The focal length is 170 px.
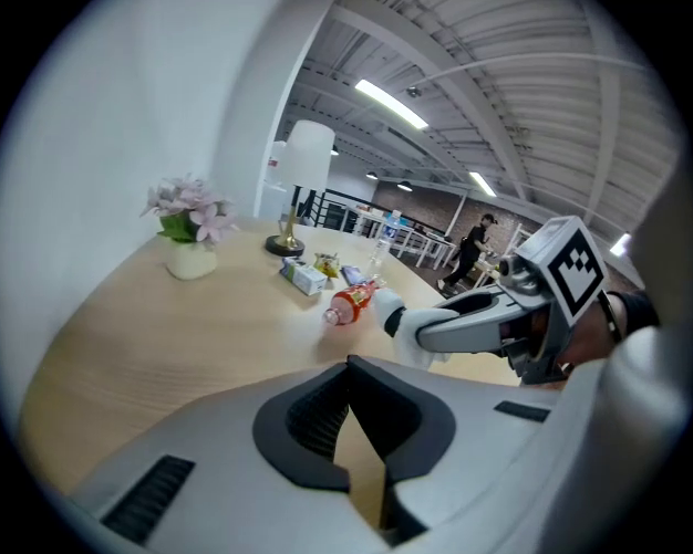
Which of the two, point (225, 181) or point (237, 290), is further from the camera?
point (225, 181)

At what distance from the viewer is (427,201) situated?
537.5cm

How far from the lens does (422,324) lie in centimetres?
15.0

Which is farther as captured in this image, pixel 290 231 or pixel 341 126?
pixel 341 126

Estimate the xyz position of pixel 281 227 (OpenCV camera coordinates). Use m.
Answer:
(-0.298, -0.229, 0.723)

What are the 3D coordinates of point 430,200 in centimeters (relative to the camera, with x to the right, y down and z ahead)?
(299.1, -273.3, 531.0)

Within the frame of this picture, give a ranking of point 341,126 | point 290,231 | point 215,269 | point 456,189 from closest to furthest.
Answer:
point 215,269
point 290,231
point 341,126
point 456,189

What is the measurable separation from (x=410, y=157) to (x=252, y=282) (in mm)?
5754

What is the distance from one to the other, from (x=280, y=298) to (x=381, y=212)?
317.7 centimetres

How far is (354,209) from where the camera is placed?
3.016 m

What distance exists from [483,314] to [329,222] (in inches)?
148.91

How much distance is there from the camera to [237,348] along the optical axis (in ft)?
0.658

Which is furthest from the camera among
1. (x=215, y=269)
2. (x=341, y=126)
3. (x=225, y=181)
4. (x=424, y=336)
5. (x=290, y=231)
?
(x=341, y=126)

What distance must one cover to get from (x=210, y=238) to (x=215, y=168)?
0.823 metres

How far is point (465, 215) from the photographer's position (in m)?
4.381

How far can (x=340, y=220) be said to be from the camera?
366.6 cm

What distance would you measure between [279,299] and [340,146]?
6.108 m

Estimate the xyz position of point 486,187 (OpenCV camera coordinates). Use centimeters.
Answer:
(321.7, -205.3, 288.7)

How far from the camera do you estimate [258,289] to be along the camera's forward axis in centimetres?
32.3

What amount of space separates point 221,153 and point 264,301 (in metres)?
1.021

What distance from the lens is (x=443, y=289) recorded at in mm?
2771

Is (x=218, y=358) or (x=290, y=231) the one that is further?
(x=290, y=231)

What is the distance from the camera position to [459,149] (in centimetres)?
283.1
